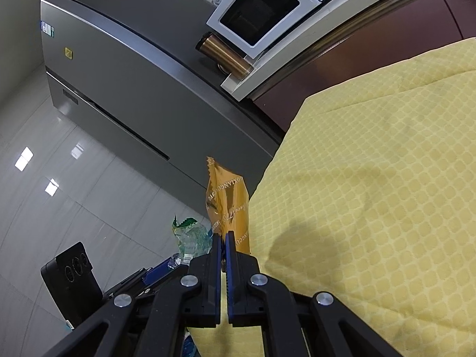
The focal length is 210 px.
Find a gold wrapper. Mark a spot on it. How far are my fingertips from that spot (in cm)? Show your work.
Where the fingertips would meet: at (222, 245), depth ≈ 12.9 cm
Gold wrapper: at (227, 198), depth ≈ 13.2 cm
Forward = object depth - fingertip depth = 13.2 - 12.9 = 0.3 cm
Right of the fingertips ≈ 0.3 cm
Down from the fingertips ≈ -3.0 cm
Total distance = sqrt(forward^2 + right^2 + down^2) = sqrt(0.3^2 + 0.3^2 + (-3.0)^2) = 3.0 cm
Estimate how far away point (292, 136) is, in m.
0.327
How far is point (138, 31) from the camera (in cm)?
55.0
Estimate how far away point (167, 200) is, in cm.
146.3
